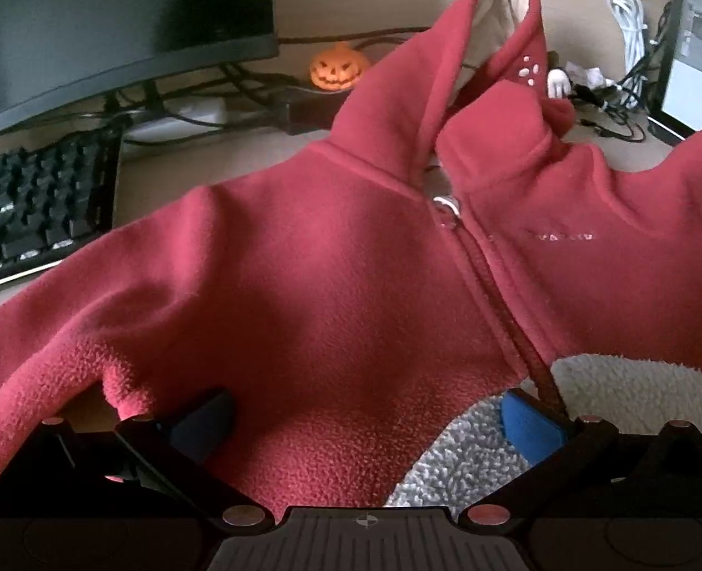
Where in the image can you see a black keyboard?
[4,210]

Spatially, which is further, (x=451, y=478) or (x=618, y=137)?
(x=618, y=137)

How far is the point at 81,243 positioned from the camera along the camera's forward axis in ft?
0.675

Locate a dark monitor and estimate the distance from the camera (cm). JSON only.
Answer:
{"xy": [87, 10], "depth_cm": 21.1}

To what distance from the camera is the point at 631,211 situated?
0.219 metres

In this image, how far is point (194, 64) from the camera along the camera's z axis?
26.3 cm

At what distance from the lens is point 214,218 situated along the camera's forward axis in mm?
184

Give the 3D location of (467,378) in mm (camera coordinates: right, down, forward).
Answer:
(43, 34, 146)

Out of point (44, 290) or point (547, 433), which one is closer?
point (547, 433)

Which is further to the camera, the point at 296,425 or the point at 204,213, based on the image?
the point at 204,213

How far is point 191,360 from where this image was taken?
5.43 inches

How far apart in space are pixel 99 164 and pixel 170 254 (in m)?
0.132

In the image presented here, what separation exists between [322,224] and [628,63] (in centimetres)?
56.8

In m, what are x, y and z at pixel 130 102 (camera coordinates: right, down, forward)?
(-0.215, -0.178, 0.332)

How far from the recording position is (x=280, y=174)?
22.6 cm

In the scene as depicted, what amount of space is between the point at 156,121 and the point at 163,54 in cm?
9.9

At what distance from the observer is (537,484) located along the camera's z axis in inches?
2.53

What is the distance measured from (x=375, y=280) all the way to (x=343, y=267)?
0.015m

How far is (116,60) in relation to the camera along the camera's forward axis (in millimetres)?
244
